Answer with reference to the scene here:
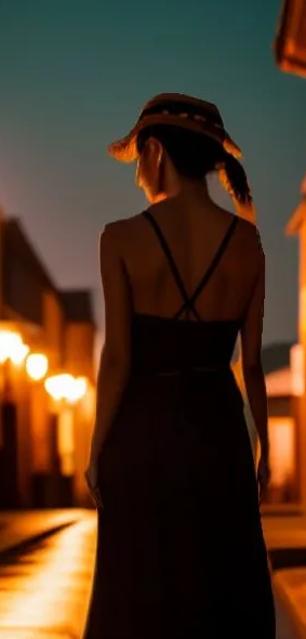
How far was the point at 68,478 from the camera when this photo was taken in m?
22.0

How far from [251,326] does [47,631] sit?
149 inches

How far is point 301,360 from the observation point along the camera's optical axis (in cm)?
2189

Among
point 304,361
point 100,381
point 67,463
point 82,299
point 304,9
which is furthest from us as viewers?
point 82,299

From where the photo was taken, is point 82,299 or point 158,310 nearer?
point 158,310

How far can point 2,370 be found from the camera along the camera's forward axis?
84.7 ft

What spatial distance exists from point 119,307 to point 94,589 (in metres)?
0.76

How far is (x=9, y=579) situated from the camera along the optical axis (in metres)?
9.40

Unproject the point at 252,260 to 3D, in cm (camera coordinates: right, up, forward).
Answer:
(28, 16, 338)

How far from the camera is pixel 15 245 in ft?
97.6

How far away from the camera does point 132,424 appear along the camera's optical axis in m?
3.23

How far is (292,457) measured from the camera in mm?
27986

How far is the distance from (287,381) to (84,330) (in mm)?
12136

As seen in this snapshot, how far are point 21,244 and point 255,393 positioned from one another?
27151mm

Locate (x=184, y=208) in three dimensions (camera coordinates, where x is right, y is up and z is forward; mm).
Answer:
(85, 301, 3313)

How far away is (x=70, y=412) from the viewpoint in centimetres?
4269

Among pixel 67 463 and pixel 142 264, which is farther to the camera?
pixel 67 463

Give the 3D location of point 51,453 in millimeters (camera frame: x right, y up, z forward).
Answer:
(-2079, -2730, 24807)

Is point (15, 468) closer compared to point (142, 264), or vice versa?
point (142, 264)

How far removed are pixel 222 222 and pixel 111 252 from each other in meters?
0.33

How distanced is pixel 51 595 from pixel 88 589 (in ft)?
1.18

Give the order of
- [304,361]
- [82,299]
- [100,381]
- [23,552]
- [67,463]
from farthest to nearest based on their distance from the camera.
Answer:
[82,299]
[67,463]
[304,361]
[23,552]
[100,381]

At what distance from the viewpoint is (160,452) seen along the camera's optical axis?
3224mm
